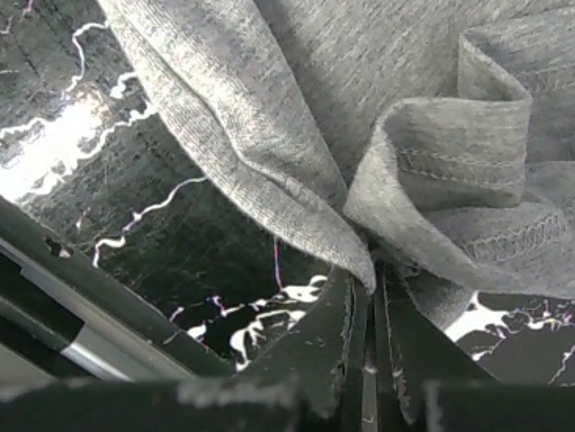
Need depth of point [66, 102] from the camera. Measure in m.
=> about 0.192 m
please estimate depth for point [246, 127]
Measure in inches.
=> about 6.2 in
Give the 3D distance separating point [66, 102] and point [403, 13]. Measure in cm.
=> about 10.4 cm
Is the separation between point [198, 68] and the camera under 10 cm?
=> no
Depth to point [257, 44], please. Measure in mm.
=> about 152 mm
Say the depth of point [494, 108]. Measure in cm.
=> about 13.3 cm
